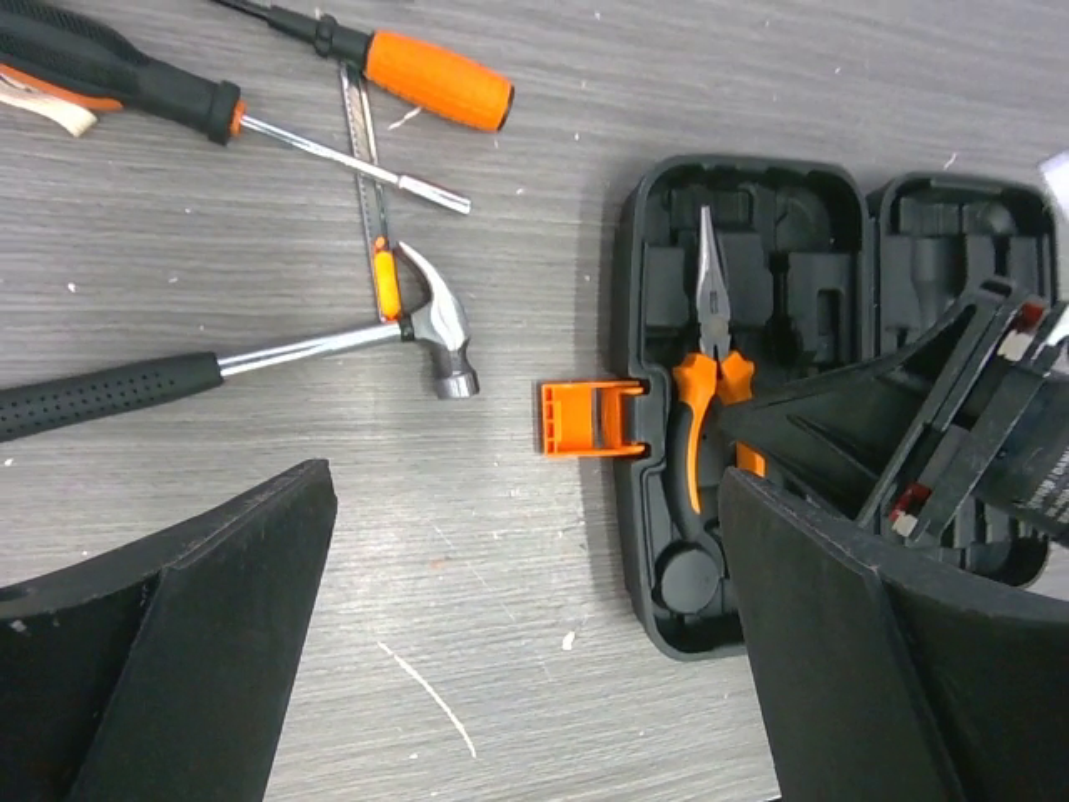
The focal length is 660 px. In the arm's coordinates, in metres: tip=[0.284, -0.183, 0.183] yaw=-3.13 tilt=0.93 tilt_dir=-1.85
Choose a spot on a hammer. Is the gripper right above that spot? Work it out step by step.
Hammer: at (64, 401)
Spot straight below the gripper: (401, 437)
Gap right in the image: about -0.131 m
Gap up in the image: about 0.017 m
Image right, in the arm's axes = (cos(yaw), sin(yaw)) = (cos(-3.13), sin(-3.13)) = (-1.000, -0.012)
Image up, in the arm's axes = (-sin(yaw), cos(yaw)) = (0.012, -1.000)
Move = gap right * image right + gap up * image up = -0.131 * (-1.000, -0.012) + 0.017 * (0.012, -1.000) = (0.131, -0.015) m
Goal = tip + move = (0.284, -0.183) + (0.131, -0.015) = (0.415, -0.198) m
Distance to move = sqrt(0.131^2 + (-0.015)^2) = 0.132 m
Lined up (within 0.02 m)? 0.132 >= 0.02, so no
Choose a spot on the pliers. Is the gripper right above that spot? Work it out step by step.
Pliers: at (714, 371)
Spot straight below the gripper: (401, 437)
Gap right in the image: about 0.148 m
Gap up in the image: about 0.033 m
Image right, in the arm's axes = (cos(yaw), sin(yaw)) = (cos(-3.13), sin(-3.13)) = (-1.000, -0.012)
Image up, in the arm's axes = (-sin(yaw), cos(yaw)) = (0.012, -1.000)
Move = gap right * image right + gap up * image up = 0.148 * (-1.000, -0.012) + 0.033 * (0.012, -1.000) = (-0.148, -0.035) m
Goal = tip + move = (0.284, -0.183) + (-0.148, -0.035) = (0.136, -0.218) m
Distance to move = sqrt((-0.148)^2 + (-0.035)^2) = 0.152 m
Lined up (within 0.02 m)? 0.152 >= 0.02, so no
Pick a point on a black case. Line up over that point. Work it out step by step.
Black case: at (841, 274)
Spot straight below the gripper: (401, 437)
Gap right in the image: about 0.229 m
Gap up in the image: about 0.087 m
Image right, in the arm's axes = (cos(yaw), sin(yaw)) = (cos(-3.13), sin(-3.13)) = (-1.000, -0.012)
Image up, in the arm's axes = (-sin(yaw), cos(yaw)) = (0.012, -1.000)
Move = gap right * image right + gap up * image up = 0.229 * (-1.000, -0.012) + 0.087 * (0.012, -1.000) = (-0.228, -0.090) m
Goal = tip + move = (0.284, -0.183) + (-0.228, -0.090) = (0.056, -0.273) m
Distance to move = sqrt((-0.228)^2 + (-0.090)^2) = 0.245 m
Lined up to begin with (within 0.02 m)? 0.245 >= 0.02, so no
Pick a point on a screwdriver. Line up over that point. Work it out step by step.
Screwdriver: at (57, 50)
Spot straight below the gripper: (401, 437)
Gap right in the image: about -0.127 m
Gap up in the image: about 0.140 m
Image right, in the arm's axes = (cos(yaw), sin(yaw)) = (cos(-3.13), sin(-3.13)) = (-1.000, -0.012)
Image up, in the arm's axes = (-sin(yaw), cos(yaw)) = (0.012, -1.000)
Move = gap right * image right + gap up * image up = -0.127 * (-1.000, -0.012) + 0.140 * (0.012, -1.000) = (0.129, -0.138) m
Goal = tip + move = (0.284, -0.183) + (0.129, -0.138) = (0.413, -0.321) m
Distance to move = sqrt(0.129^2 + (-0.138)^2) = 0.189 m
Lined up to begin with (within 0.02 m)? 0.189 >= 0.02, so no
